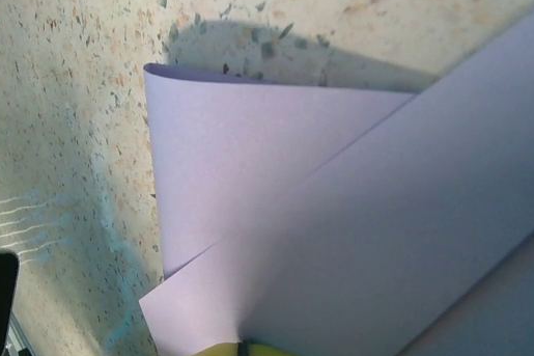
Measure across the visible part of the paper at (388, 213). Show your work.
Actual size: about 2.5 cm
Endpoints: (343, 151), (453, 302)
Size in the image = sqrt((453 - 343)^2 + (302 - 151)^2) = 187 px
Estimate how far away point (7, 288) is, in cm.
14.5
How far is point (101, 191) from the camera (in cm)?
14.5
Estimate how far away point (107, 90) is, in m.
0.119
